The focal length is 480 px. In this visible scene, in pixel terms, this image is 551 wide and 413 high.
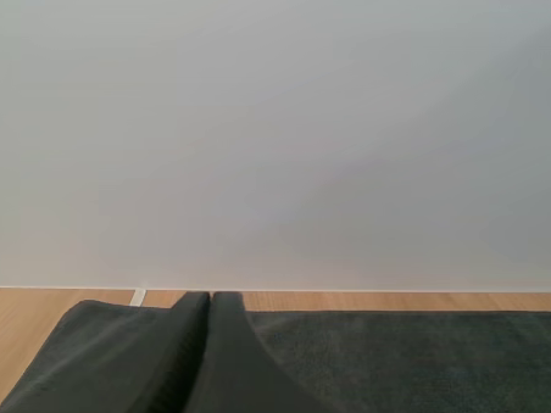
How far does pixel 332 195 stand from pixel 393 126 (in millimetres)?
91

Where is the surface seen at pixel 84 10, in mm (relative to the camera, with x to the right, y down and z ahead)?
(-169, -174, 408)

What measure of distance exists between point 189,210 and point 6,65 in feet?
0.72

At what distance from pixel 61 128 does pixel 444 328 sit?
42.0 cm

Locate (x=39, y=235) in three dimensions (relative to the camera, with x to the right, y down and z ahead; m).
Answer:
(-0.254, 0.031, 0.502)

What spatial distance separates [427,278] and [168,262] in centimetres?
28.3

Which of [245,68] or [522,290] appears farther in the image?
[522,290]

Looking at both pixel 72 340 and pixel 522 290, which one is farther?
pixel 522 290

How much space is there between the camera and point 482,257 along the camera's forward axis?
51.3 centimetres

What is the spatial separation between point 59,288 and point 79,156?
0.16 meters

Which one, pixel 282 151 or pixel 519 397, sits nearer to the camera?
pixel 519 397

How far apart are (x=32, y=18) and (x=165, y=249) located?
25.5 centimetres

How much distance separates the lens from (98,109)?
1.460ft

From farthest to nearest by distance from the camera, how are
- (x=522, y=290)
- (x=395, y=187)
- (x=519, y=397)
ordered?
(x=522, y=290), (x=395, y=187), (x=519, y=397)

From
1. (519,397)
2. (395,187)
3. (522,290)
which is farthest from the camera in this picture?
(522,290)

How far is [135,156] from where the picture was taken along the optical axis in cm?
46.6

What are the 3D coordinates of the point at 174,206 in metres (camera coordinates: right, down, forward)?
(-0.104, 0.000, 0.488)

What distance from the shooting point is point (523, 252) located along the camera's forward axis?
511 millimetres

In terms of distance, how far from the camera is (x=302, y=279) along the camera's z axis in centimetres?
52.4

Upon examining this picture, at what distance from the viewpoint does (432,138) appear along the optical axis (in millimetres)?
460

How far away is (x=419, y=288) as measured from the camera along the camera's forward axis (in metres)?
0.53

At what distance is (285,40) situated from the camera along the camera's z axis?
1.381 feet

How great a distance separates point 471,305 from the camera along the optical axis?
50.5 cm
